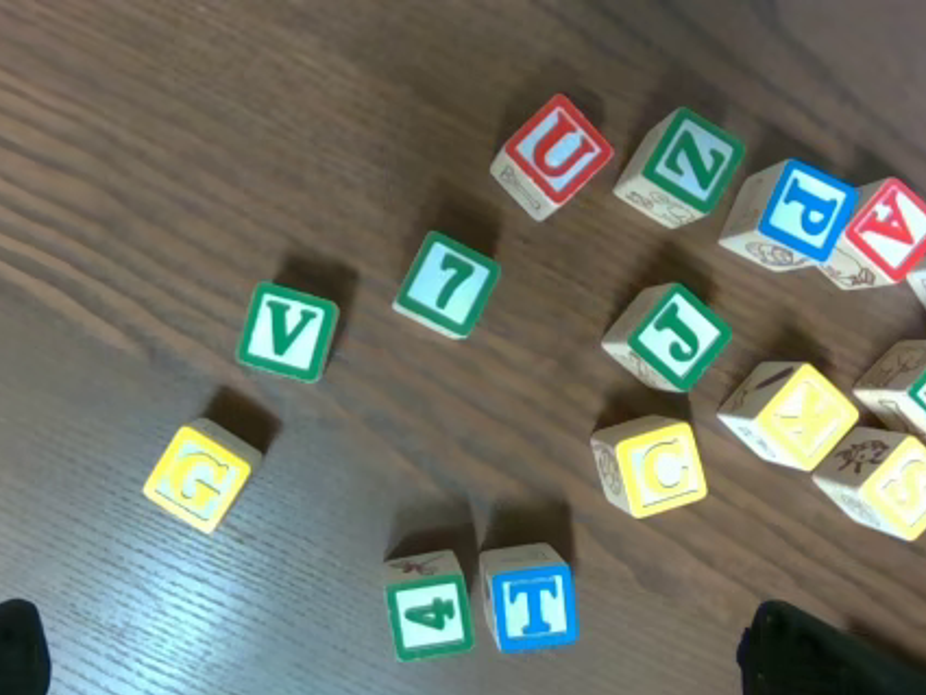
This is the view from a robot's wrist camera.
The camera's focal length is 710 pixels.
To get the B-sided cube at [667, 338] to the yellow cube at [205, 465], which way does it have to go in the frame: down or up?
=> Down
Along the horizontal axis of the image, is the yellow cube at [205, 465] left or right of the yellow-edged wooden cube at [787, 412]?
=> Left
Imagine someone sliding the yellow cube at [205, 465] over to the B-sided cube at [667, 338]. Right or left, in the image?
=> Right
